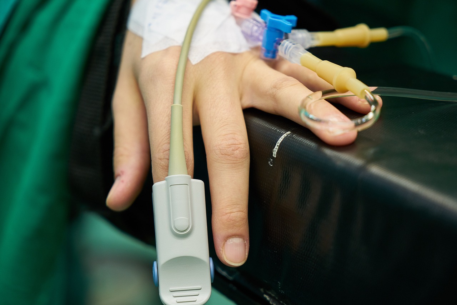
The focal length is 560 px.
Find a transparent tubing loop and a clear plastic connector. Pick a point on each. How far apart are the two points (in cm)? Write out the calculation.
Transparent tubing loop: at (335, 124), depth ≈ 23.7 cm
Clear plastic connector: at (291, 50), depth ≈ 28.8 cm
Gap across the image ≈ 4.2 cm
Depth gap = 28.8 − 23.7 = 5.1 cm
Total distance = √(gap across the image² + depth gap²) = √(4.2² + 5.1²) = 6.6 cm
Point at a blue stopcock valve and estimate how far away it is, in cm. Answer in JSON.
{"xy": [274, 32], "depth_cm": 29.3}
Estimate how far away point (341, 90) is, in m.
0.258
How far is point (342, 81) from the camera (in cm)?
25.4
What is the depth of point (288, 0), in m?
0.384
